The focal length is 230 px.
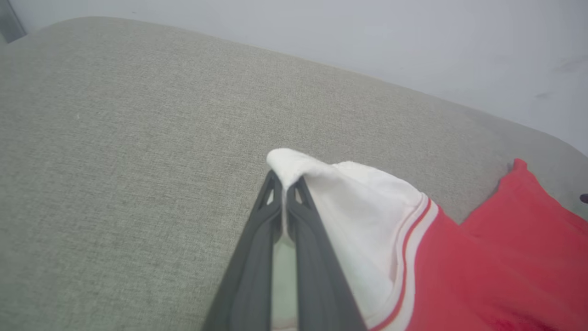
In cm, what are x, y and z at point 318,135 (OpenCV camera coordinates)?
(2.8, -2.5, 25.2)

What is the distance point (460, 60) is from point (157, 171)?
0.703 meters

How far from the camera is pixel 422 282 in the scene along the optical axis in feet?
0.587

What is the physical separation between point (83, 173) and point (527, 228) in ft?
1.420

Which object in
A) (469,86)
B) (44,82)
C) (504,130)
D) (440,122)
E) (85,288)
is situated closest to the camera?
(85,288)

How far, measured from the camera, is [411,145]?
11.00 inches

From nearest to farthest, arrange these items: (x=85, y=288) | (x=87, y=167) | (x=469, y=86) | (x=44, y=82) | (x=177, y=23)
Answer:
(x=85, y=288), (x=87, y=167), (x=44, y=82), (x=177, y=23), (x=469, y=86)

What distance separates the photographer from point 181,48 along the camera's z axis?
1.064ft

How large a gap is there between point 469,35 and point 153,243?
28.23 inches

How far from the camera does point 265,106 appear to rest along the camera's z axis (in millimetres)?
266

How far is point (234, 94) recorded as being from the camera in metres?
0.270

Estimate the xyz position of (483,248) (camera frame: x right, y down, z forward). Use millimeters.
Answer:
(177, 85, 202)

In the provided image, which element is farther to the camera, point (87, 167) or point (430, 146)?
point (430, 146)

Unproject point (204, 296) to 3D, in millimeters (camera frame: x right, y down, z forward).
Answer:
(-57, 89, 142)

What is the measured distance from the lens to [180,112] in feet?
0.757

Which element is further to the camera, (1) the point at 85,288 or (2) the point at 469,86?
(2) the point at 469,86

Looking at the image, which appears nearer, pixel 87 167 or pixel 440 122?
pixel 87 167

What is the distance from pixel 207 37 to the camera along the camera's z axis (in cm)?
37.9

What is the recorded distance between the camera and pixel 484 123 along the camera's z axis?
14.98 inches

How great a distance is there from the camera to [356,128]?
27.5 cm

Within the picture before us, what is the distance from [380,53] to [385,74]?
0.061 m

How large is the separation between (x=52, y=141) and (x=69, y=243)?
9.9 cm
